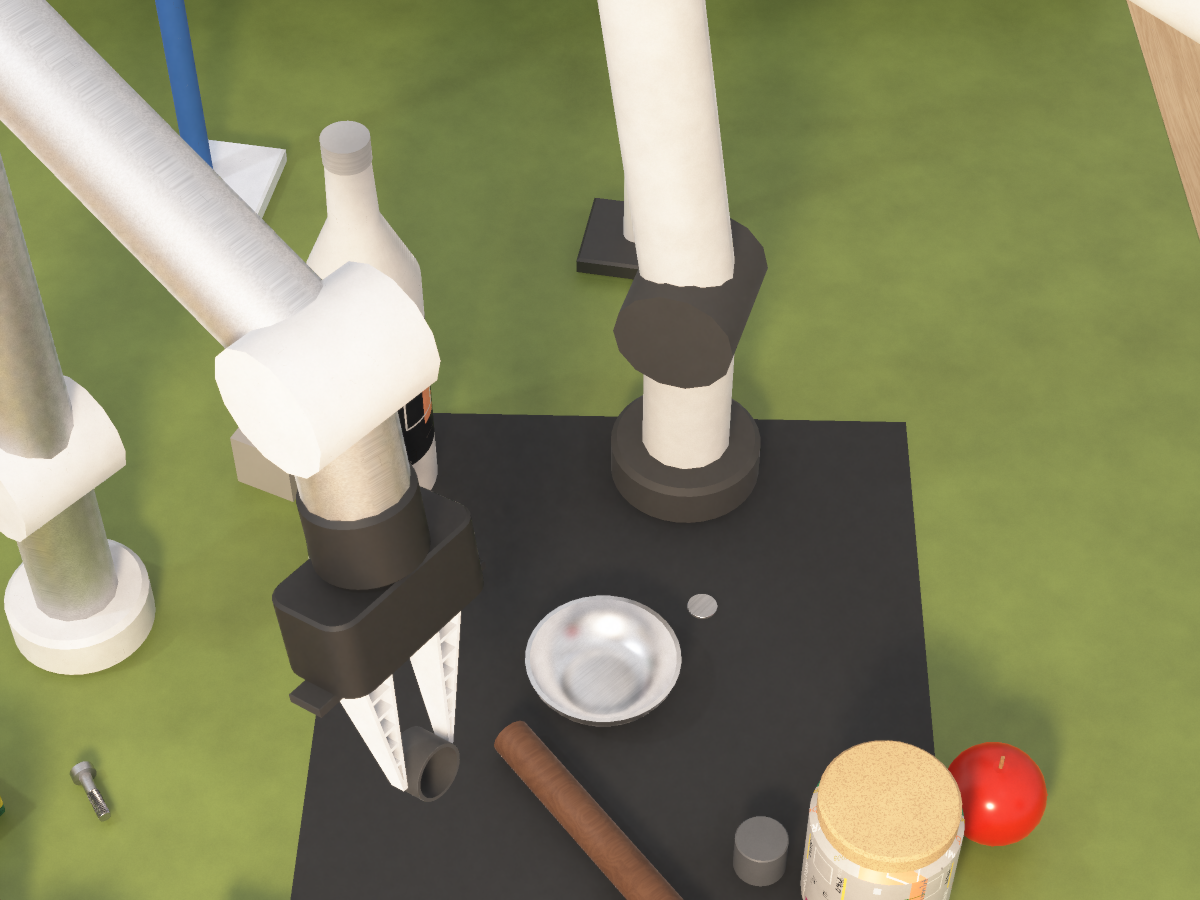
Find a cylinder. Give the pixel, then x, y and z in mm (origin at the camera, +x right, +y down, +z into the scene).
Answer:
(760, 850), at (94, 235, 1299)

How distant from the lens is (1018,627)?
1444 mm

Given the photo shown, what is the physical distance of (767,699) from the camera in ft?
4.610

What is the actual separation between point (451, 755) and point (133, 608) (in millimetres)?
315

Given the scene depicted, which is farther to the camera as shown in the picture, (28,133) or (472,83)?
(472,83)

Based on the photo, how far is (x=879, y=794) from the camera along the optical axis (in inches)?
48.74

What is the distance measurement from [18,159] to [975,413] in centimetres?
77.9

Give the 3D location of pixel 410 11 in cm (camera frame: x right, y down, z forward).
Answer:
(-16.1, -37.3, 188.2)

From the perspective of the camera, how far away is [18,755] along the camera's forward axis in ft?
4.524

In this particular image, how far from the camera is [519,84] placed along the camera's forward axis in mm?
1817

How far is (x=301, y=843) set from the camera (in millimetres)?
1335

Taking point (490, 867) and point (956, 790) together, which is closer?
point (956, 790)

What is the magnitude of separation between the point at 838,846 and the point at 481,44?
2.860 feet

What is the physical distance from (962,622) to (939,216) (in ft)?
1.293

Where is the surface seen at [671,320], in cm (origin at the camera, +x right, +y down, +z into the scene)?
(4.4, -8.0, 137.0)

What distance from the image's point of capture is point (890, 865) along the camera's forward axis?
3.981 feet

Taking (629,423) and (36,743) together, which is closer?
(36,743)

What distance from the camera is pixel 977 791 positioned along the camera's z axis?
129.8cm

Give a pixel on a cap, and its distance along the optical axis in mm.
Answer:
(428, 763), 1204 mm
